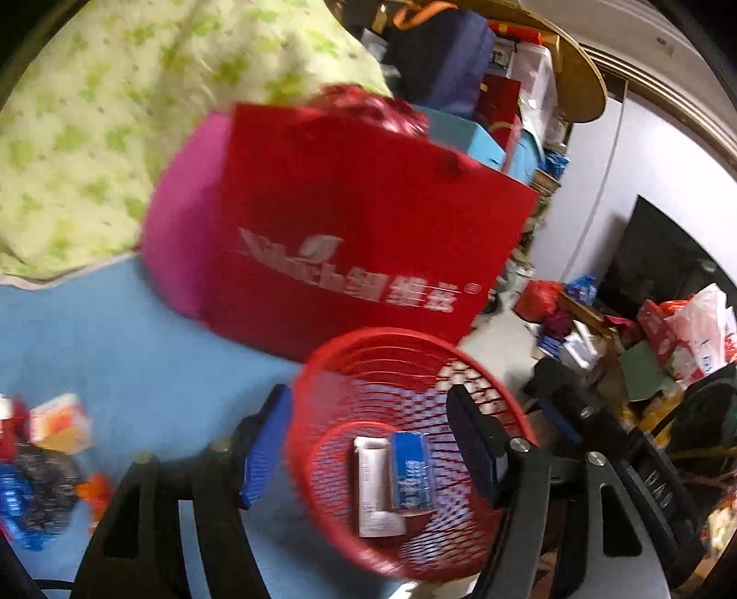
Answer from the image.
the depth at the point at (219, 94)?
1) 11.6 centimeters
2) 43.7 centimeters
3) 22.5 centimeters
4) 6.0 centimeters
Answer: 2
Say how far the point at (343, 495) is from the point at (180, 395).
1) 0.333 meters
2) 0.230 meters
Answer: 2
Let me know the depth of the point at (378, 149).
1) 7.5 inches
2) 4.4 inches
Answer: 1
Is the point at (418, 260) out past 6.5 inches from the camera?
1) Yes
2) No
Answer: 1
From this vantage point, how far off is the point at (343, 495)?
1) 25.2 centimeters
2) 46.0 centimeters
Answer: 1
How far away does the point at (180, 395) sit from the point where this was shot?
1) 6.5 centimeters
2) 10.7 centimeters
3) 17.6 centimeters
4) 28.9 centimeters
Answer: 4
